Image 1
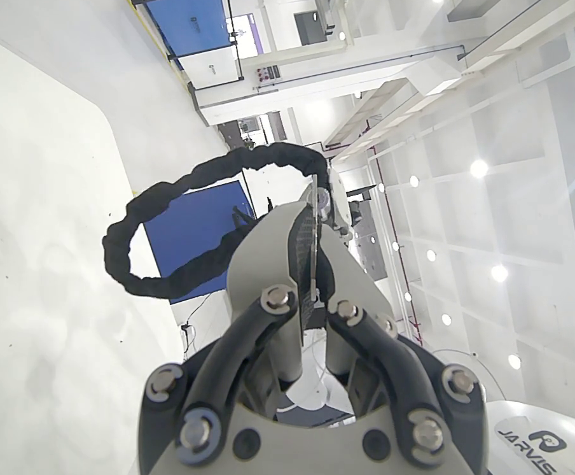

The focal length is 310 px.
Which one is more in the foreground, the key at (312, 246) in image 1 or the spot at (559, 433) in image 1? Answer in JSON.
{"value": "key at (312, 246) in image 1"}
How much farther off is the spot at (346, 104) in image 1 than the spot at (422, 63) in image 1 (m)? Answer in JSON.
{"value_m": 2.66}
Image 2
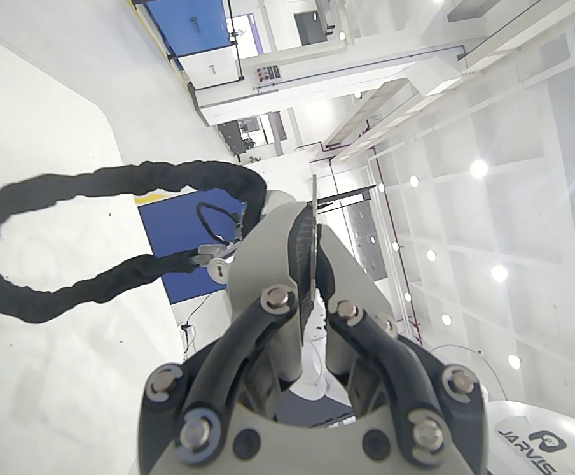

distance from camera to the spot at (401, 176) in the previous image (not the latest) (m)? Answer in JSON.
{"value_m": 5.47}
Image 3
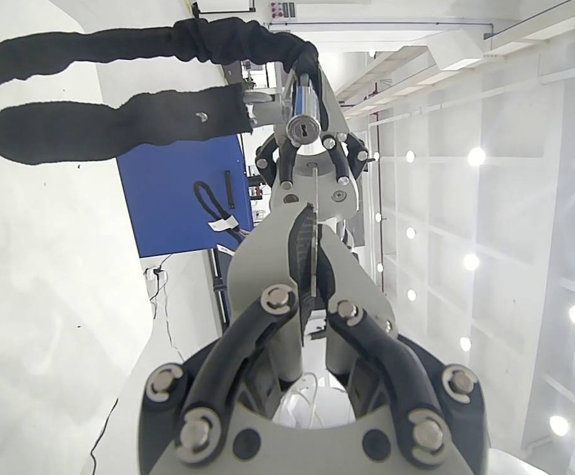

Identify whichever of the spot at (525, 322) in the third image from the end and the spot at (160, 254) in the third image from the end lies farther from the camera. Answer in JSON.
{"value": "spot at (525, 322) in the third image from the end"}
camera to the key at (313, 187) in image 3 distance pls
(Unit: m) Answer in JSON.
{"value_m": 0.23}
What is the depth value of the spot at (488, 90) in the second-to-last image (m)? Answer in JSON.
{"value_m": 3.21}
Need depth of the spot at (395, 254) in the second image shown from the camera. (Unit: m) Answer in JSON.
{"value_m": 6.23}
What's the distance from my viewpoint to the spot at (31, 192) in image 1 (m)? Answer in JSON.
{"value_m": 0.41}
